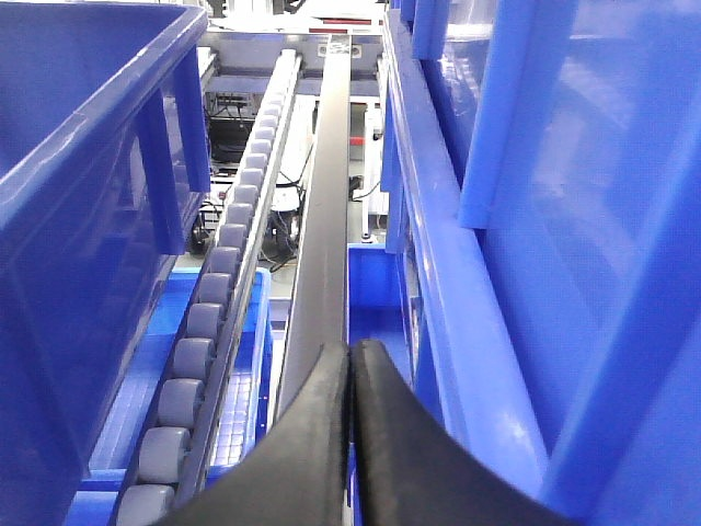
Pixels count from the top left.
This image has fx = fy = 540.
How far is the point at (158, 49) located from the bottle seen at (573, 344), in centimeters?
Not in view
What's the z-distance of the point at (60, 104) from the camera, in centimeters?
48.8
